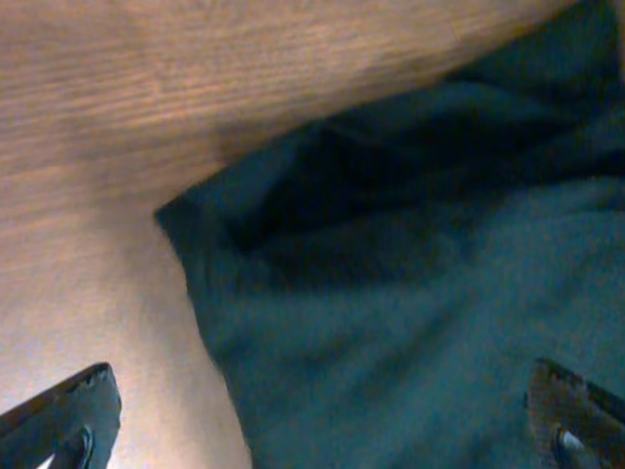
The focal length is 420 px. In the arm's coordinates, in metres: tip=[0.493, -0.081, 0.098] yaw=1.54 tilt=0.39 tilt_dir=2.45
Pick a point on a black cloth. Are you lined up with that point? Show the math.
Black cloth: pixel (468, 232)
Spot straight below the gripper: (272, 280)
Error right in the picture ≈ 0.094 m
Error up in the picture ≈ 0.019 m
Picture right, in the arm's axes = (cos(yaw), sin(yaw)) = (cos(1.54), sin(1.54)) = (0.031, 1.000)
Picture up, in the arm's axes = (-sin(yaw), cos(yaw)) = (-1.000, 0.031)
Move = error right * picture right + error up * picture up = 0.094 * (0.031, 1.000) + 0.019 * (-1.000, 0.031) = (-0.016, 0.095) m
Goal = tip + move = (0.493, -0.081) + (-0.016, 0.095) = (0.477, 0.014) m
Distance to move = sqrt((-0.016)^2 + 0.095^2) = 0.096 m
Lined up (within 0.02 m)? 0.096 >= 0.02, so no
